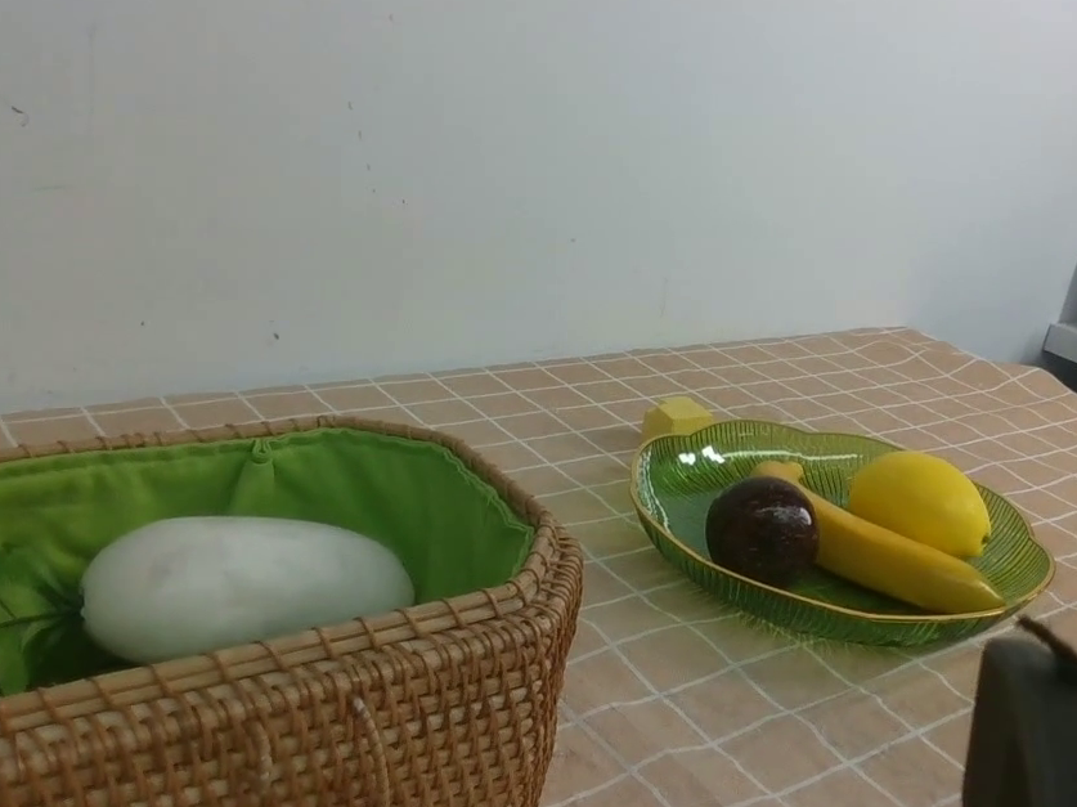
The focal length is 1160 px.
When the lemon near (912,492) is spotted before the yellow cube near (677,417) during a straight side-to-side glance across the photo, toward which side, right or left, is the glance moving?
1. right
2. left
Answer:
2
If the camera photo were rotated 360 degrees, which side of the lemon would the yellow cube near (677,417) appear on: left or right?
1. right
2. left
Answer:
2
